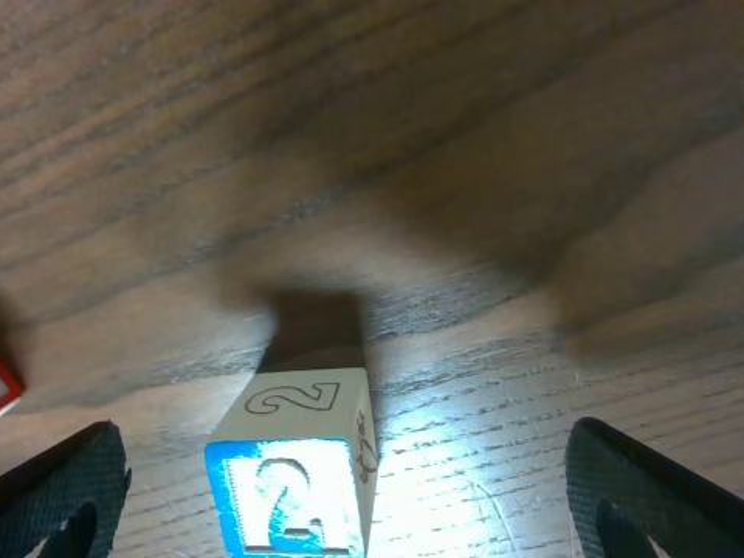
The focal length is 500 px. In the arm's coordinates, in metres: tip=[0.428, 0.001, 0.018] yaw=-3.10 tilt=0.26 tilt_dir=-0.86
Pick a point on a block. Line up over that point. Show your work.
Block: pixel (292, 444)
Spot straight below the gripper: (336, 461)
Offset right in the image: about -0.008 m
Offset up in the image: about 0.003 m
Image right, in the arm's axes = (cos(yaw), sin(yaw)) = (cos(-3.10), sin(-3.10)) = (-0.999, -0.042)
Image up, in the arm's axes = (-sin(yaw), cos(yaw)) = (0.042, -0.999)
Move = offset right * image right + offset up * image up = -0.008 * (-0.999, -0.042) + 0.003 * (0.042, -0.999) = (0.008, -0.003) m
New position = tip + move = (0.428, 0.001) + (0.008, -0.003) = (0.436, -0.002) m
Distance to move = sqrt(0.008^2 + (-0.003)^2) = 0.009 m
Lined up already (within 0.02 m)? 0.009 < 0.02, so yes
